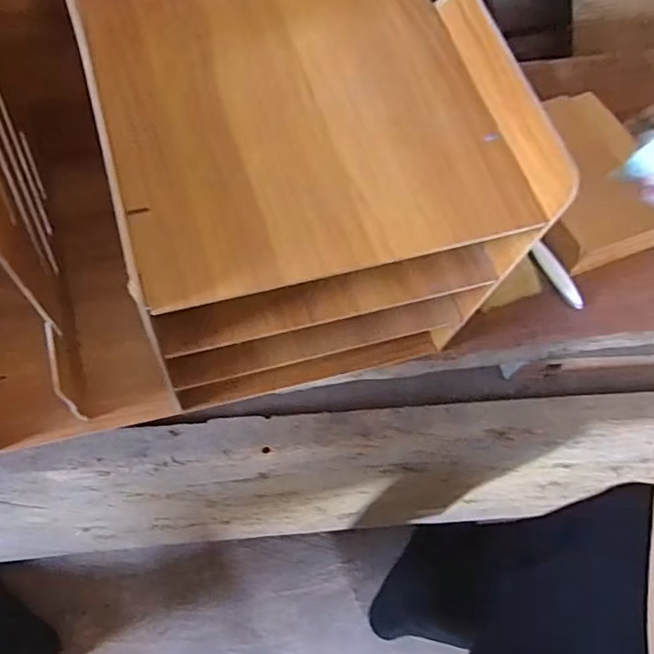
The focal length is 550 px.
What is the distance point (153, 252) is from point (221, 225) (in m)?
0.04

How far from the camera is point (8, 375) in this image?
43.7 cm

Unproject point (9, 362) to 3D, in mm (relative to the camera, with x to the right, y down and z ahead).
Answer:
(-285, 33, 449)

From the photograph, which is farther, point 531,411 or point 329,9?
point 531,411

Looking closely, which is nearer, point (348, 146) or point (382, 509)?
point (348, 146)

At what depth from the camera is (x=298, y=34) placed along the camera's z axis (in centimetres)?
37.4

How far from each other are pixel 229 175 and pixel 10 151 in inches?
7.44

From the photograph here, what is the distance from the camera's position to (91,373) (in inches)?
18.30

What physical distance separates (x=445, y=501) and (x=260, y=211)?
0.57 meters

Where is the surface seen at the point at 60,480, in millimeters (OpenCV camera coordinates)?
(-254, 146, 475)

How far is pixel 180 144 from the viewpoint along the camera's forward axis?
1.063 feet

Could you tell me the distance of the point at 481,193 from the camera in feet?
1.11

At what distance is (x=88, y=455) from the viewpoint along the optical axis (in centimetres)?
48.5

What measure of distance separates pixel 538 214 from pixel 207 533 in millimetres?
586

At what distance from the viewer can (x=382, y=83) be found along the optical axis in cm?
36.6

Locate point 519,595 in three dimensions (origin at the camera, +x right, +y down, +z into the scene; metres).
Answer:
(0.148, 0.217, 0.450)

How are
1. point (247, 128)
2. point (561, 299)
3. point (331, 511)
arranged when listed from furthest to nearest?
point (331, 511), point (561, 299), point (247, 128)

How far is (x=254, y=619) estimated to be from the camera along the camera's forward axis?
76.8 cm

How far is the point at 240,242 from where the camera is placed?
0.30 m

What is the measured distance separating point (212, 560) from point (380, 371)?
48.1 cm

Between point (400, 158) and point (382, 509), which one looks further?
point (382, 509)

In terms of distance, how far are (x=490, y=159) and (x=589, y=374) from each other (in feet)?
1.13

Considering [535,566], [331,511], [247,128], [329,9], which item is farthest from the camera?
[331,511]
